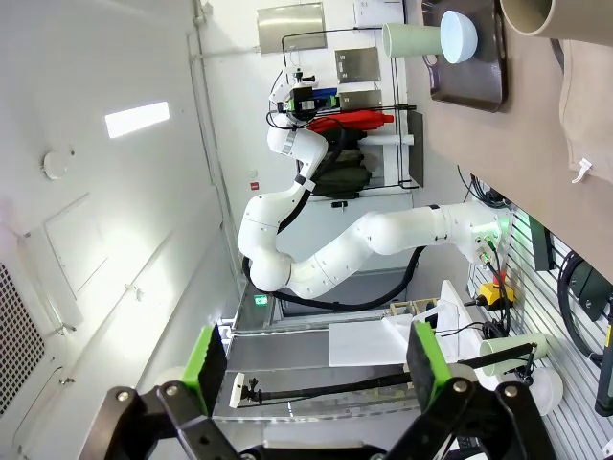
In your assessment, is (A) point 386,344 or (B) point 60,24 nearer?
(A) point 386,344

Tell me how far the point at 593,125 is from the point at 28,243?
188.5cm

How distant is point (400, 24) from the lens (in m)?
0.657

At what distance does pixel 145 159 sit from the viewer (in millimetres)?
2460

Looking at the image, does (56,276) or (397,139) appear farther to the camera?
(397,139)

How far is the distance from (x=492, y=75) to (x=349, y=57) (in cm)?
357.8

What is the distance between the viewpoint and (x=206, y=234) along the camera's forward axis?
3.655 meters

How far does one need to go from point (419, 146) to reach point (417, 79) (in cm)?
77.1

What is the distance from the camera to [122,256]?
205.1cm

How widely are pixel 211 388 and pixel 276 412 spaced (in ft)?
10.393

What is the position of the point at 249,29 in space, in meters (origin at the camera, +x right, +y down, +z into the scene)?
(-0.716, -2.419, 3.504)

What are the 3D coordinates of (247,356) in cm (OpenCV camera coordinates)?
(-68.2, 127.4, 354.7)

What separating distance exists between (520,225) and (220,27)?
3.989m

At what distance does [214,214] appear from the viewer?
3.931 m

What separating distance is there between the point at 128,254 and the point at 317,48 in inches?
118.91

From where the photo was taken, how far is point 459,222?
887 millimetres

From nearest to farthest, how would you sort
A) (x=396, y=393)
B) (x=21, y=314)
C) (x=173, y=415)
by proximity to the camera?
(x=173, y=415) < (x=21, y=314) < (x=396, y=393)

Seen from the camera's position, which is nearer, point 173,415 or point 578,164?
point 173,415

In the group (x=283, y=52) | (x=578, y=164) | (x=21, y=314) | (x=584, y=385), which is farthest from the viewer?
(x=283, y=52)

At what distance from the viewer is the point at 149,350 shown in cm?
221.8

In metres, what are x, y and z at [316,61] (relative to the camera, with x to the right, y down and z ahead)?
(0.064, -2.029, 3.675)

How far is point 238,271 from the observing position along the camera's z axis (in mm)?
4572

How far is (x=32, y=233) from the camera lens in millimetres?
1256
